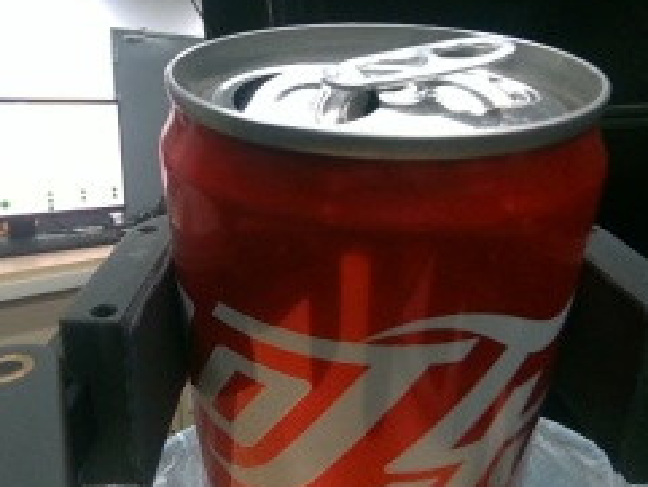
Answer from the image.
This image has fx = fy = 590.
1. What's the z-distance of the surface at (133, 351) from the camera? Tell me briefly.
About 7.3 cm.
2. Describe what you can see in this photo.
A red drink can with pale lettering and a silver top stands close to the camera, between two dark gripper jaws. Its ring tab is still attached and there is an opening in the lid. Behind it on the left is a bright screen on a desk, while the background on the right is mostly dark.
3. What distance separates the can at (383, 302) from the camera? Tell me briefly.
Estimated at 6.8 cm.
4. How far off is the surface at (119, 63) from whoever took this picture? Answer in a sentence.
It's 445.4 cm away.
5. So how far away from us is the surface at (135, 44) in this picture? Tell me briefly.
Close to 453.0 cm.
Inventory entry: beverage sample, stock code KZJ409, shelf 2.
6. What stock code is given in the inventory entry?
The stock code given is KZJ409.
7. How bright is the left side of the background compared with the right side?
Much brighter
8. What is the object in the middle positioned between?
Two dark gripper jaws
